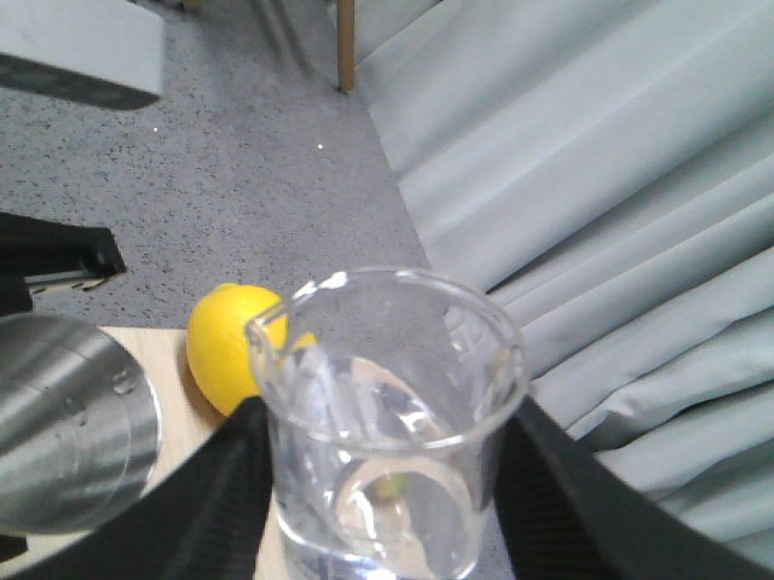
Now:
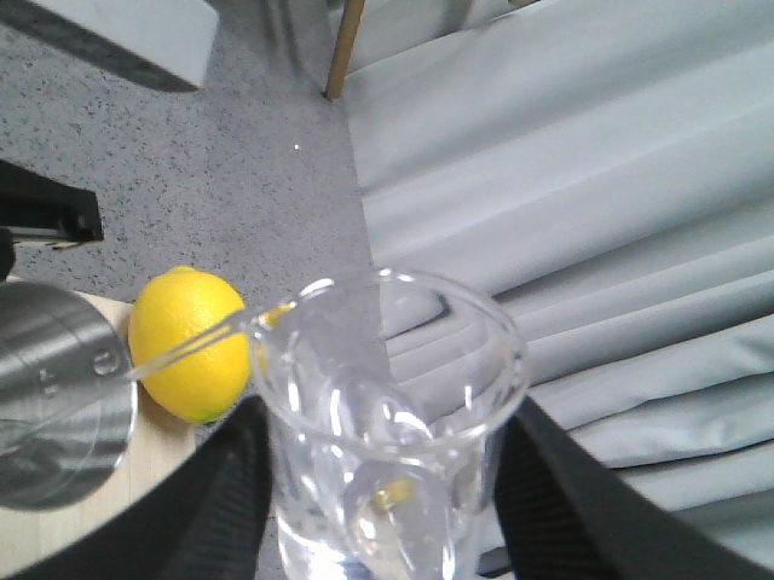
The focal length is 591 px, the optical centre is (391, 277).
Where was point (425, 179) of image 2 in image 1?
[455, 148]
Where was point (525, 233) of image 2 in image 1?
[568, 178]
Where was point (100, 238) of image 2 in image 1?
[123, 270]
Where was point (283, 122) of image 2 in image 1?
[302, 126]
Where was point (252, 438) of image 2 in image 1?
on the gripper
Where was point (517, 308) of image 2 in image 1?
[575, 257]
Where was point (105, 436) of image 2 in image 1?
[137, 451]
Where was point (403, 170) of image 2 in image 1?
[432, 145]
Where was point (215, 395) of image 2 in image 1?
hidden
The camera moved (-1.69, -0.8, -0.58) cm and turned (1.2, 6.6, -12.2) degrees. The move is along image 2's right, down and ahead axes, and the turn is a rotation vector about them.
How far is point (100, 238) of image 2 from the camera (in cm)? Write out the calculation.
In image 1: (123, 270)
Lens distortion: small
With the camera's turn undone = (123, 270) rotated by (-1.2, -6.6, 12.2) degrees = (44, 215)
Shift in x = 44 - 100 = -56 px
Pixels from centre = 44 - 391 = -347 px
Depth = (focal length · move right - pixels from centre · move ahead) / shift = (591 · (-1.69) - (-347) · (-0.58)) / (-56) = (-998.79 - 201.26) / (-56) = -1200.05 / (-56) = 21.4 cm
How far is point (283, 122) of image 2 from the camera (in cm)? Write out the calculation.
In image 1: (302, 126)
Lens distortion: small
With the camera's turn undone = (302, 126) rotated by (-1.2, -6.6, 12.2) degrees = (266, 113)
Shift in x = 266 - 283 = -17 px
Pixels from centre = 266 - 391 = -125 px
Depth = (focal length · move right - pixels from centre · move ahead) / shift = (591 · (-1.69) - (-125) · (-0.58)) / (-17) = (-998.79 - 72.5) / (-17) = -1071.29 / (-17) = 63.0 cm
